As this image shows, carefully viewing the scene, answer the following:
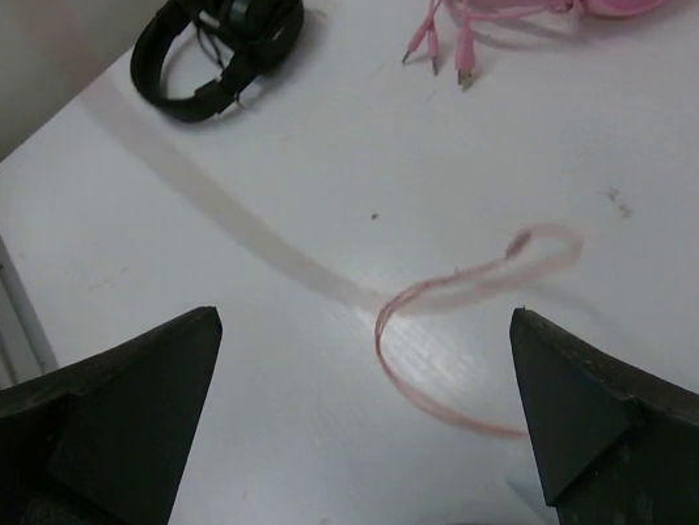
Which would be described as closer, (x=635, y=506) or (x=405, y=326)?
(x=635, y=506)

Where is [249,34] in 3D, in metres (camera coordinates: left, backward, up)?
(0.088, -0.457, 0.202)

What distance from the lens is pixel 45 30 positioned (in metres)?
0.602

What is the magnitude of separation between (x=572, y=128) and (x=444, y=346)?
0.184 metres

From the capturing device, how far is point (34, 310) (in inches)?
18.96

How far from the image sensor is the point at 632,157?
0.335 metres

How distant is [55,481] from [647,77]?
1.361ft

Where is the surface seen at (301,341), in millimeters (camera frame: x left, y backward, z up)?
(33, -369, -56)

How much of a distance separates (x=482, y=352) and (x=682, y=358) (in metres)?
0.112

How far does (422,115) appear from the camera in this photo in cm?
41.5

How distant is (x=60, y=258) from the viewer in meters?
0.500

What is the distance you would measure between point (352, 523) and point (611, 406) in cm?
26.0

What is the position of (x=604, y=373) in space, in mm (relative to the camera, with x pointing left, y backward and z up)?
(-48, -93, -21)

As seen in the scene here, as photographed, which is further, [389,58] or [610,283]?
[389,58]

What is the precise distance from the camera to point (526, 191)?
353mm

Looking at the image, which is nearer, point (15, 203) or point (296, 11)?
point (296, 11)

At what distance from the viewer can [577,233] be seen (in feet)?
1.074

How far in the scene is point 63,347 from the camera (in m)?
0.450

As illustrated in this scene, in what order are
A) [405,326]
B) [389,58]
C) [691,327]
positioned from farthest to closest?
[389,58] → [405,326] → [691,327]

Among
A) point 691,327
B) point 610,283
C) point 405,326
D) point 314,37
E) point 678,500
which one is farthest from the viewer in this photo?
point 314,37

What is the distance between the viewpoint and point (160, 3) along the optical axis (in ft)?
2.147

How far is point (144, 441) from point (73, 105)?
61.0cm

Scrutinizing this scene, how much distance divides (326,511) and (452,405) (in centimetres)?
9.9
